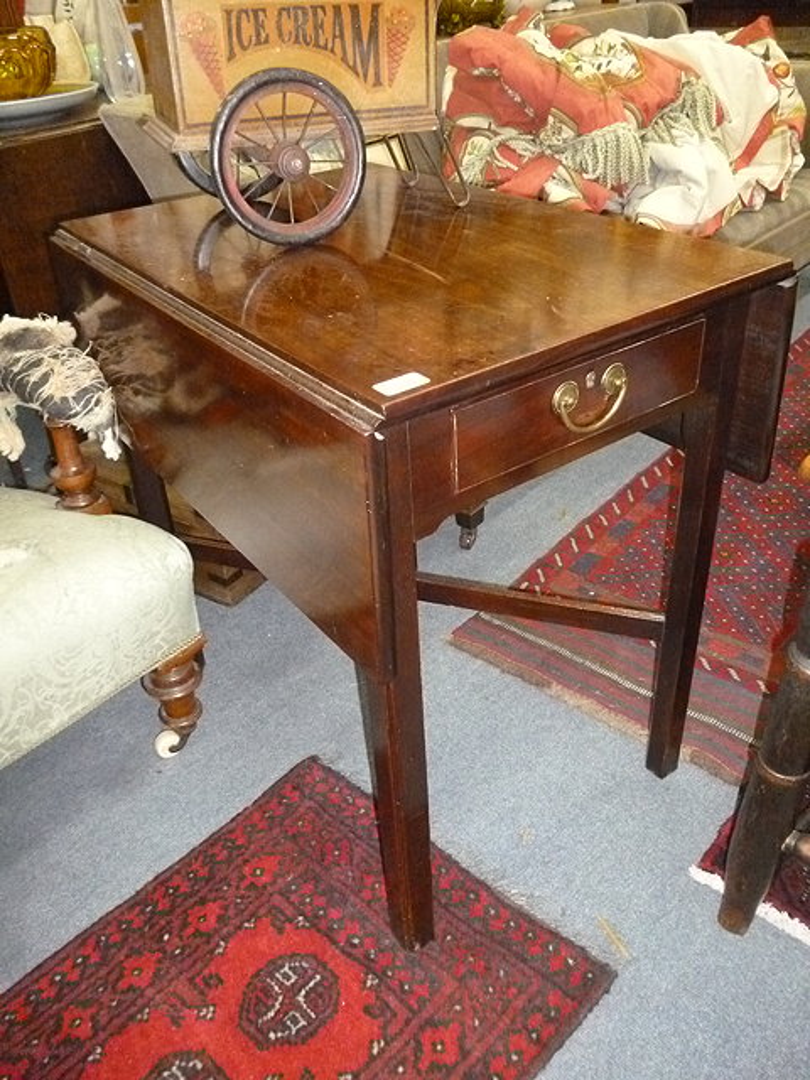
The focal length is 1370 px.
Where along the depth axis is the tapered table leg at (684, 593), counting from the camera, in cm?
200.5 cm
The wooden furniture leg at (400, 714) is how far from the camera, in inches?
67.0 in
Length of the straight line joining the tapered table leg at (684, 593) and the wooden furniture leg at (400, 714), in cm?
53.1 cm
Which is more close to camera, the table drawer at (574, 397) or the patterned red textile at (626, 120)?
the table drawer
